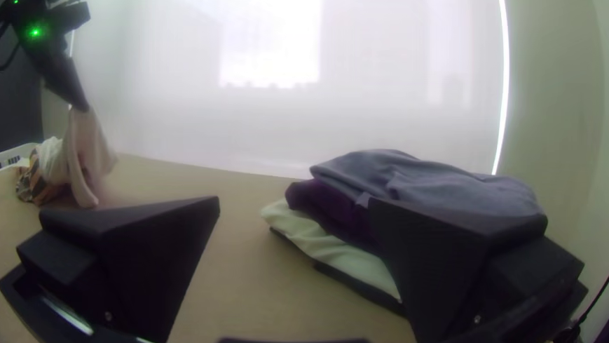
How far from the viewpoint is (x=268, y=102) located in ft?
2.121

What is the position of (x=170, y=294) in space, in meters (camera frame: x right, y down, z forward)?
(-0.045, 0.044, 0.066)

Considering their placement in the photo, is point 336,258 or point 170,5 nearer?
point 336,258

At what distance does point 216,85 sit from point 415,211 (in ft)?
2.286

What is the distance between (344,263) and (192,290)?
169mm

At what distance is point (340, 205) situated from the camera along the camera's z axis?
0.914 feet

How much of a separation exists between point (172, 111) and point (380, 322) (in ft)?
2.570

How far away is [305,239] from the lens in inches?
10.91

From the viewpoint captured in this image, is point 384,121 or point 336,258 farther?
point 384,121

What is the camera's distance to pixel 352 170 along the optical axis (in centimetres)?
31.6

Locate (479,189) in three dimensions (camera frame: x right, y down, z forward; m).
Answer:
(0.179, 0.025, 0.199)

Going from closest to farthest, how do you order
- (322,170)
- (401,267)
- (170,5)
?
(401,267) < (322,170) < (170,5)

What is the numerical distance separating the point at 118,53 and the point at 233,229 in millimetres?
858

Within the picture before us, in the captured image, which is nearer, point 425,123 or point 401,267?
point 401,267

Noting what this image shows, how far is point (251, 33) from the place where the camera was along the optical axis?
589mm

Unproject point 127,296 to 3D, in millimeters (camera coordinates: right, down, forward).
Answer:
(-47, 36, 46)

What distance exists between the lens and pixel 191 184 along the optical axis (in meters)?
0.475

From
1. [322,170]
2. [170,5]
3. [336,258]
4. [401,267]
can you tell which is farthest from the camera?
[170,5]

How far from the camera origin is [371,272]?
234 mm

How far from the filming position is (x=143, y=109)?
696 millimetres

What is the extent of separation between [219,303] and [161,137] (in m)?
0.695

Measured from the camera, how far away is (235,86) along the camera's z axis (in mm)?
642

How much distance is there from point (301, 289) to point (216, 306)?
0.306ft
